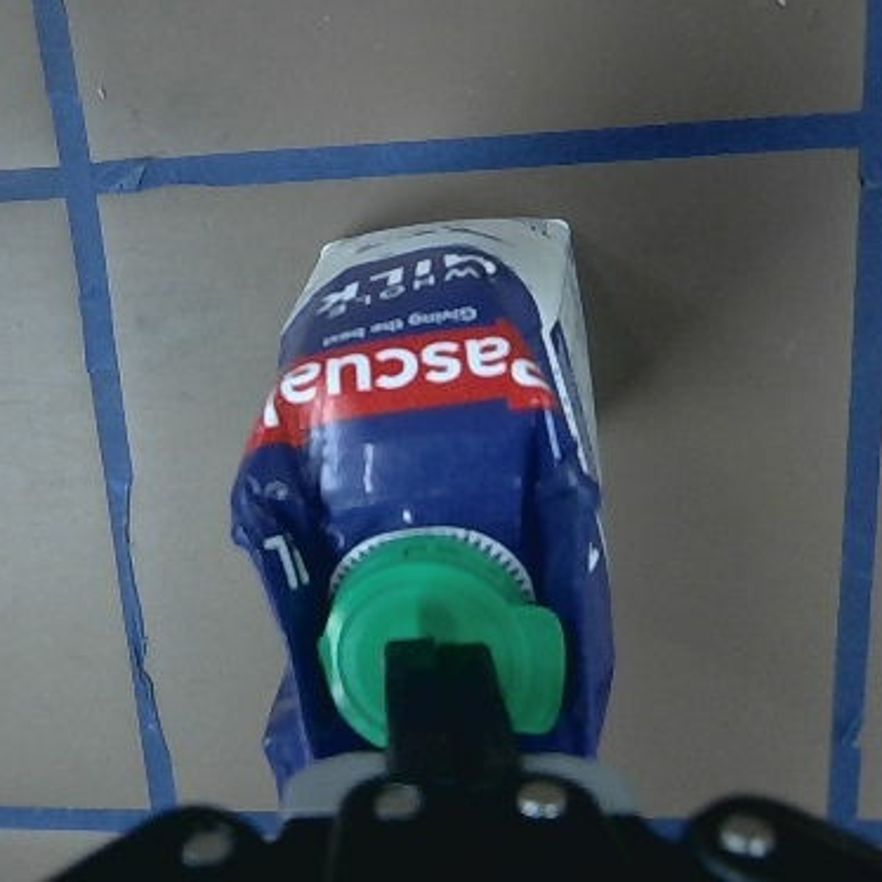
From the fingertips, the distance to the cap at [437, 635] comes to 1.6 centimetres.
